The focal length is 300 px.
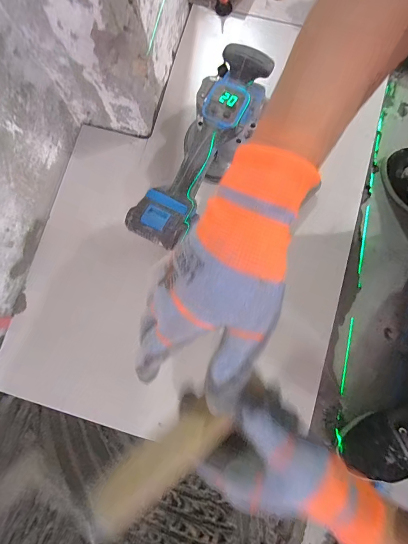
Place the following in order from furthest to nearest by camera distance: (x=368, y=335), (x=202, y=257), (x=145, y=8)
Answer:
(x=368, y=335)
(x=145, y=8)
(x=202, y=257)

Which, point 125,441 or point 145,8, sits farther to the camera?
point 125,441

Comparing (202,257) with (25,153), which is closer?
(202,257)

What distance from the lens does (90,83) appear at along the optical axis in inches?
17.33

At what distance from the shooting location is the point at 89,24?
338mm

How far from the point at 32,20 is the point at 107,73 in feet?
0.312

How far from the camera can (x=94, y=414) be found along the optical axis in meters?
0.480

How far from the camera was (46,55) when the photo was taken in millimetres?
402

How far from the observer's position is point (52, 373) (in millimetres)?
490

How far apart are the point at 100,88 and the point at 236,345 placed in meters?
0.456

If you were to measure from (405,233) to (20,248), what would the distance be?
2.200 ft

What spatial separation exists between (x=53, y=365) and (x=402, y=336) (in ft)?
1.946

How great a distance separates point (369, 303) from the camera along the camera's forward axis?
0.525m

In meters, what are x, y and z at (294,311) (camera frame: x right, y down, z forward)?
(0.149, 0.065, 0.485)

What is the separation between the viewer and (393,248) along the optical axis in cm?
53.2

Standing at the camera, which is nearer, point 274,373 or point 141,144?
point 274,373

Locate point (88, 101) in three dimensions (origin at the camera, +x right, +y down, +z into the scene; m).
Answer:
(-0.191, -0.282, 0.487)

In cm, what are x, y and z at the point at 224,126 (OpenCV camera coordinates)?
(2.9, -20.7, 42.0)

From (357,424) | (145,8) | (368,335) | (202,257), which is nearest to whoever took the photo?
(202,257)

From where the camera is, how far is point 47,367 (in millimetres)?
491

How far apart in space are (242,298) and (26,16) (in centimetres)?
43.4

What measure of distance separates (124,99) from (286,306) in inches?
16.32

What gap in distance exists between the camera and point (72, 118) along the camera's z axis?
20.72 inches
